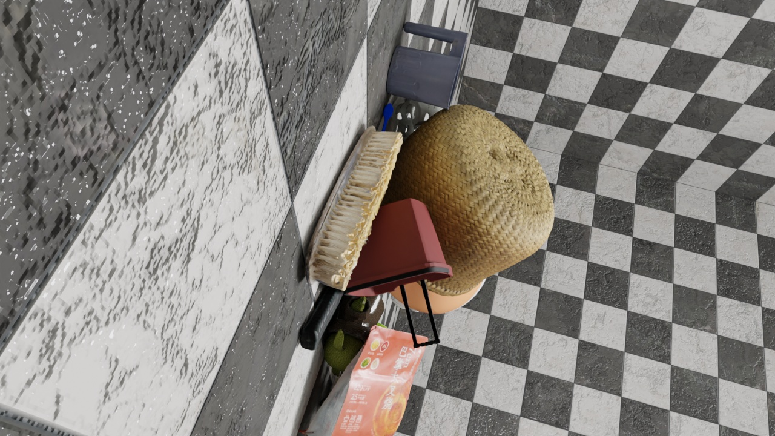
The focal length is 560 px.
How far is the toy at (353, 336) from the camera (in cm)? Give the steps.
Opposite edges: (380, 296), (331, 371)
Physical span parallel to the image plane ~ 15.3 cm
Span in the image = sqrt((380 - 331)**2 + (371 - 296)**2) = 90 px
Distance = focal length * physical span / span in the image = 560 * 15.3 / 90 = 95.2 cm
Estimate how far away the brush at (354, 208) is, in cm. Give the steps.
Opposite edges: (382, 131), (321, 284)
Physical span parallel to the image plane ~ 21.4 cm
Span in the image = sqrt((382 - 321)**2 + (284 - 131)**2) = 165 px
Distance = focal length * physical span / span in the image = 560 * 21.4 / 165 = 72.6 cm
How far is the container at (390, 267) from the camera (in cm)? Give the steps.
Opposite edges: (415, 199), (415, 348)
Physical span parallel to the image plane ~ 21.4 cm
Span in the image = 348 - 199 = 149 px
Distance = focal length * physical span / span in the image = 560 * 21.4 / 149 = 80.4 cm
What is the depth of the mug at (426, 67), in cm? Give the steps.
Opposite edges: (435, 27), (417, 101)
Physical span parallel to the image plane ~ 12.3 cm
Span in the image = sqrt((435 - 417)**2 + (101 - 27)**2) = 76 px
Distance = focal length * physical span / span in the image = 560 * 12.3 / 76 = 90.6 cm
